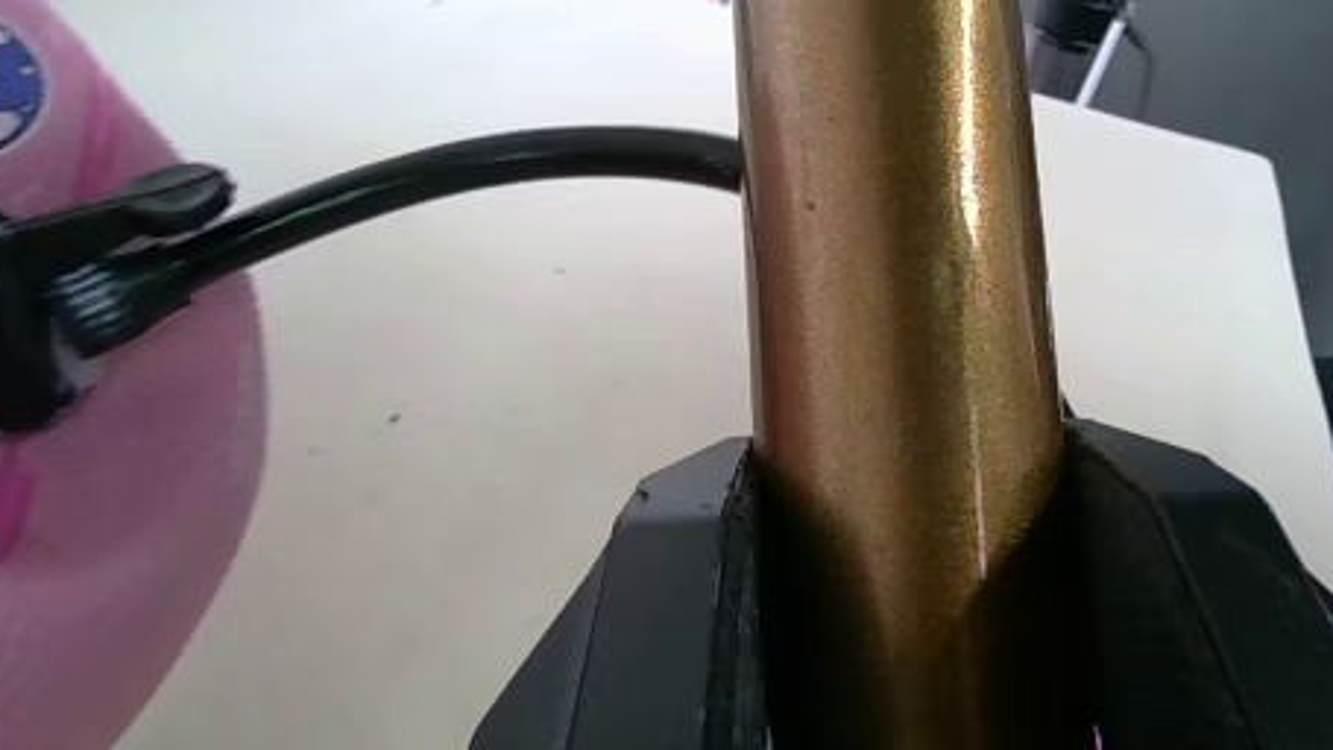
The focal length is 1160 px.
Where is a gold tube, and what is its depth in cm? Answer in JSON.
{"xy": [933, 748], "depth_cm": 8.2}
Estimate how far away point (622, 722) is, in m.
0.06
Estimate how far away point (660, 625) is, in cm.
6.8
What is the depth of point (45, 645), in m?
0.13
